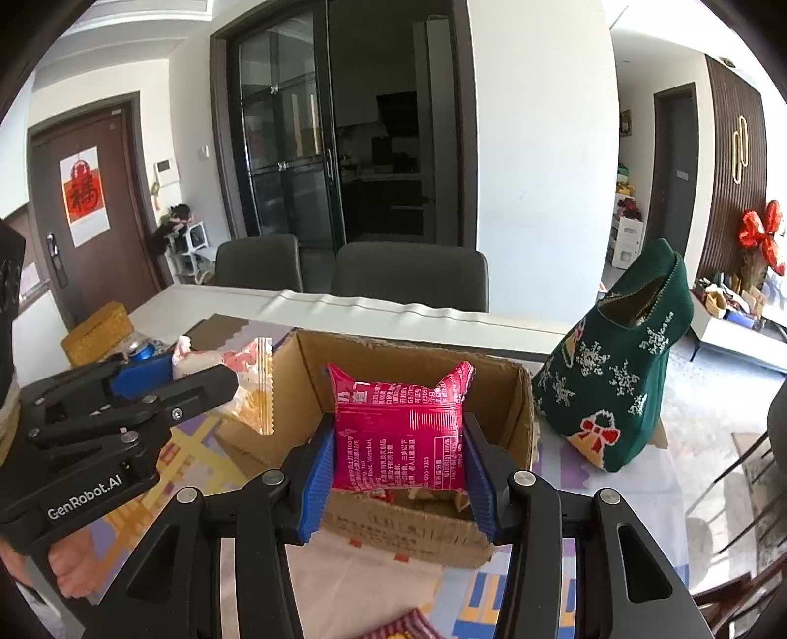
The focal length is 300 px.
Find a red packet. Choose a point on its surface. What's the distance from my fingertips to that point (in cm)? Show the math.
Where the fingertips would meet: pixel (400, 422), depth: about 12.9 cm
Red packet: pixel (397, 433), depth: about 9.4 cm
Forward = object depth - fingertip depth = 9.4 - 12.9 = -3.5 cm
Right of the fingertips: about -0.1 cm
Down from the fingertips: about -0.6 cm
Distance = sqrt(forward^2 + right^2 + down^2) = sqrt((-3.5)^2 + (-0.1)^2 + (-0.6)^2) = 3.6 cm
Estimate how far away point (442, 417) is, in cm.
9.5
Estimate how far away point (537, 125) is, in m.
0.87
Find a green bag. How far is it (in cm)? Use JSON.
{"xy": [599, 387], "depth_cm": 26.1}
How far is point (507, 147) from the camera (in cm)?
97.3
